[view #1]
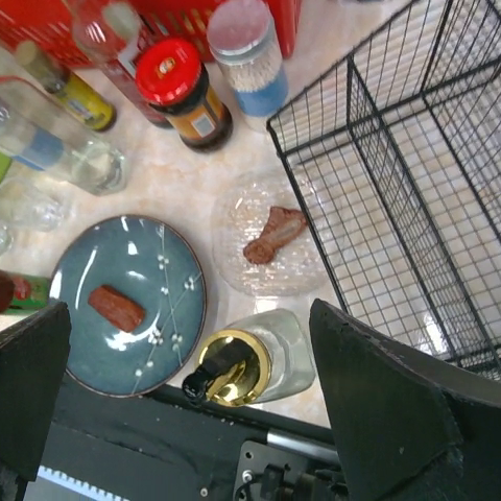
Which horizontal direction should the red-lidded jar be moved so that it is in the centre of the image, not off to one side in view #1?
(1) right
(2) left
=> (1) right
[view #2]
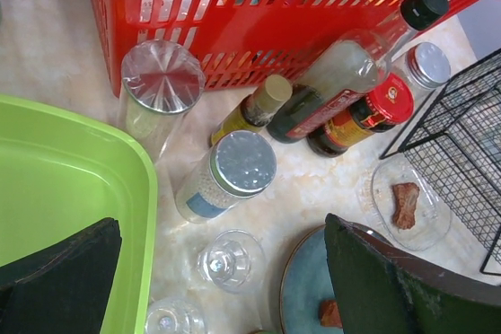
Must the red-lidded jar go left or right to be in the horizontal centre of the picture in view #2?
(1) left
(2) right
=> (1) left
